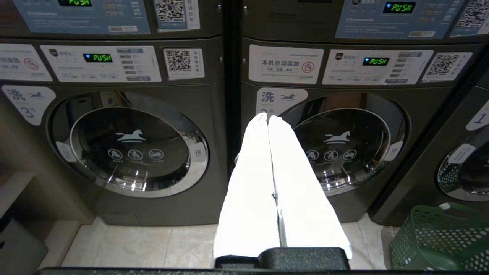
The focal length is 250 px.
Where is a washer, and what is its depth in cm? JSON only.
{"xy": [130, 126], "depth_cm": 83.6}
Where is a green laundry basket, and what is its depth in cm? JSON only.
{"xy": [440, 243], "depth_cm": 117.5}
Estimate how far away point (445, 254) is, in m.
1.201
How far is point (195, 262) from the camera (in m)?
1.178
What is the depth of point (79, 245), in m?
1.240
